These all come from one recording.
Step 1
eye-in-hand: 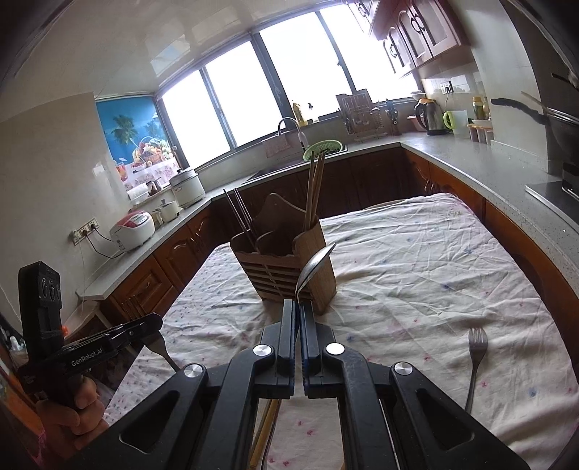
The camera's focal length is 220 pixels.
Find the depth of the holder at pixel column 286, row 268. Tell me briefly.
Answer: 12.8 inches from the camera.
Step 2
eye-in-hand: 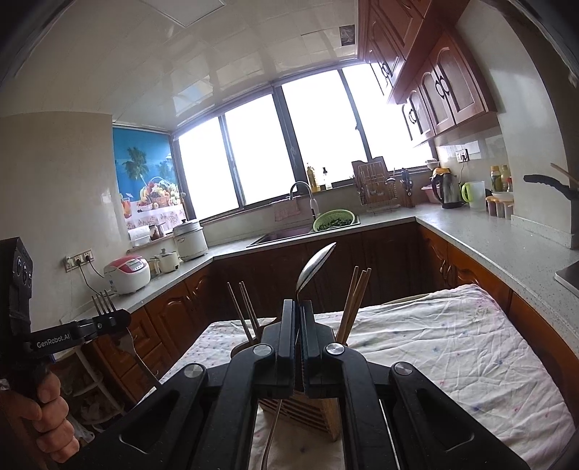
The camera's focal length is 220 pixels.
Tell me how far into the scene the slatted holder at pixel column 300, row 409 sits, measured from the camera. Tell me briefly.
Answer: Approximately 8.8 inches.
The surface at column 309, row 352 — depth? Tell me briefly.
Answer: I'd say 3.1 inches.
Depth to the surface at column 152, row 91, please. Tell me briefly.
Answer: Somewhere near 48.3 inches.
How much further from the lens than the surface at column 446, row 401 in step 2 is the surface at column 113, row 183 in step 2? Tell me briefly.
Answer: Around 49.4 inches, I think.
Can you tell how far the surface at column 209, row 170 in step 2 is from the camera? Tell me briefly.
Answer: It's roughly 88.6 inches from the lens.
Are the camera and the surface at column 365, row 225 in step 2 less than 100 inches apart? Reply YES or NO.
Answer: YES
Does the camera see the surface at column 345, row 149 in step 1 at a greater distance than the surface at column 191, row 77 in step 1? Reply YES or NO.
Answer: NO
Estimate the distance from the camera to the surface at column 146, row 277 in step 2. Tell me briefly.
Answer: I'd estimate 46.0 inches.
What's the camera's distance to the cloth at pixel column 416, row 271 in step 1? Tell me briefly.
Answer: It's roughly 13.4 inches from the lens.
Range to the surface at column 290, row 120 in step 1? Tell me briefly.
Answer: Maybe 69.0 inches.
